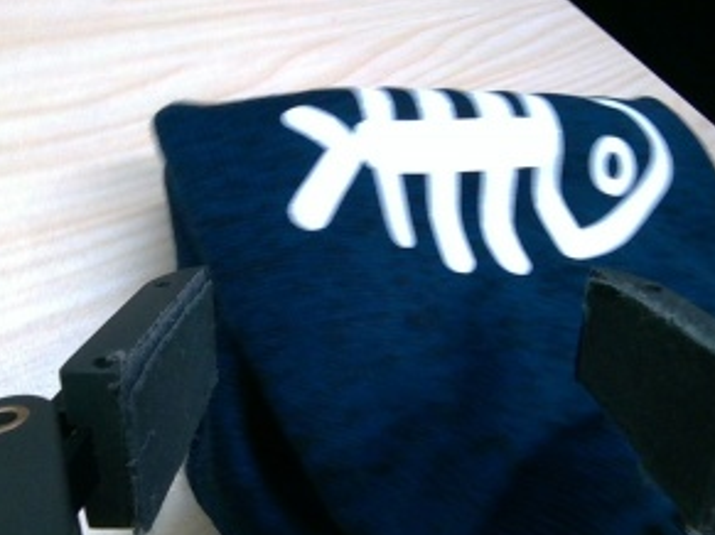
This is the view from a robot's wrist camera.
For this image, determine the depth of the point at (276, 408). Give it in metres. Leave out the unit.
0.107
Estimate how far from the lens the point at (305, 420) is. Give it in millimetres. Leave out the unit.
107
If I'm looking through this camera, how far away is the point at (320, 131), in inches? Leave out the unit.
5.5
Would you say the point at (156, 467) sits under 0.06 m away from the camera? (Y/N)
N
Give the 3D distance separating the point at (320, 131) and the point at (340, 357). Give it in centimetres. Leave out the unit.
6.1
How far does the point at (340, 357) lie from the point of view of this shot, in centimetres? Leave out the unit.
11.5
